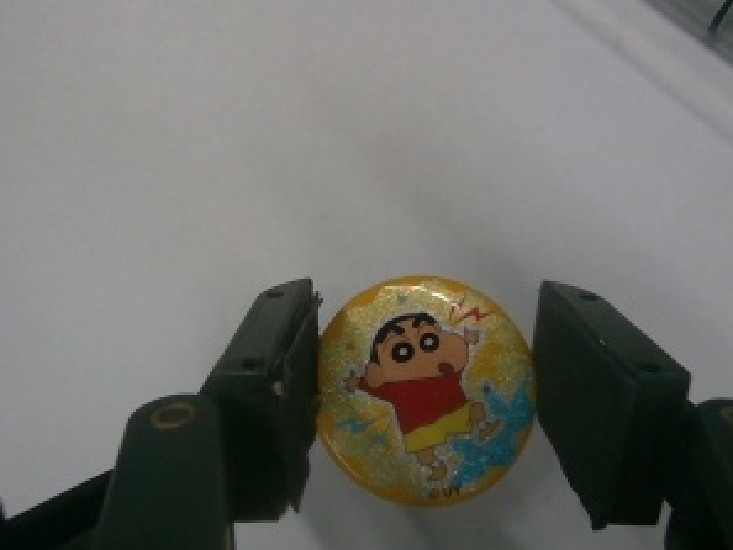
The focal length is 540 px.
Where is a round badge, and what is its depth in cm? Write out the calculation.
Pixel: (425, 361)
Opposite edges: (426, 277), (426, 504)
Size in the image = 504 - 277 = 227 px
True size ≈ 3.6 cm
Depth = focal length · true size / size in the image = 540 · 3.6 / 227 = 8.6 cm
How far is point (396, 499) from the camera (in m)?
0.08
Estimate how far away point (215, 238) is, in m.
0.15
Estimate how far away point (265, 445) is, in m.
0.07
